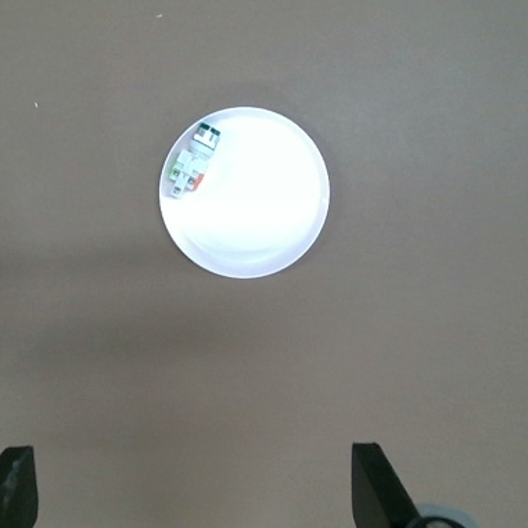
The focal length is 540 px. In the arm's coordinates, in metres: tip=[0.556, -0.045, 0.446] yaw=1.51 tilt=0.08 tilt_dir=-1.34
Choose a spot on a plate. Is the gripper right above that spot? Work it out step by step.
Plate: pixel (255, 215)
Going straight down, the gripper lands at: (244, 258)
Error right in the image ≈ 0.013 m
Error up in the image ≈ 0.048 m
Image right, in the arm's axes = (cos(yaw), sin(yaw)) = (cos(1.51), sin(1.51)) = (0.061, 0.998)
Image up, in the arm's axes = (-sin(yaw), cos(yaw)) = (-0.998, 0.061)
Move = error right × image right + error up × image up = 0.013 × (0.061, 0.998) + 0.048 × (-0.998, 0.061) = (-0.047, 0.016) m
New position = tip + move = (0.556, -0.045) + (-0.047, 0.016) = (0.509, -0.029) m
Distance to move = √((-0.047)² + 0.016²) = 0.050 m
Lined up (within 0.02 m)? 0.050 ≥ 0.02, so no
